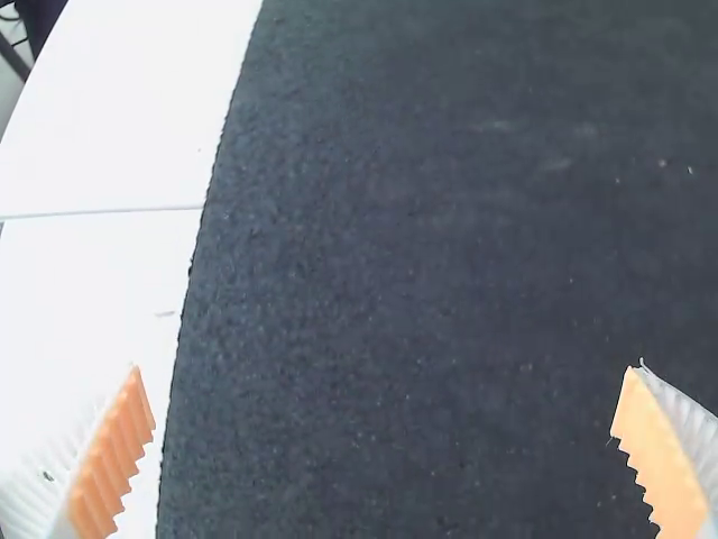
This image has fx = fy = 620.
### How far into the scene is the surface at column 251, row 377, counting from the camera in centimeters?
33.2 cm.

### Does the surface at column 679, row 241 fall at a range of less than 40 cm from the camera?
Yes.

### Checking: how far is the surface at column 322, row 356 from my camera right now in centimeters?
33.2 cm.

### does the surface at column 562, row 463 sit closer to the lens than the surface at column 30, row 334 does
Yes.

